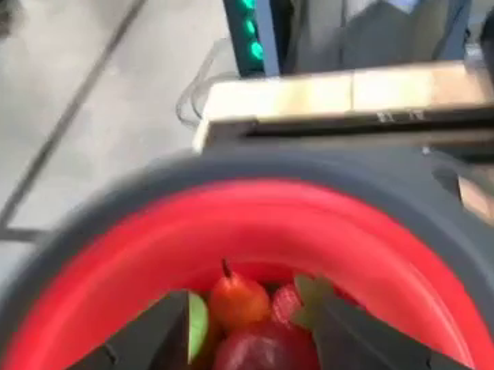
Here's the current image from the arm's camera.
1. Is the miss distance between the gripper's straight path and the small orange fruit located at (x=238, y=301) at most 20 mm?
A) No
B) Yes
A
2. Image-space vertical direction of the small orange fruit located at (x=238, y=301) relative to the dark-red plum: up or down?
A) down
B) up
B
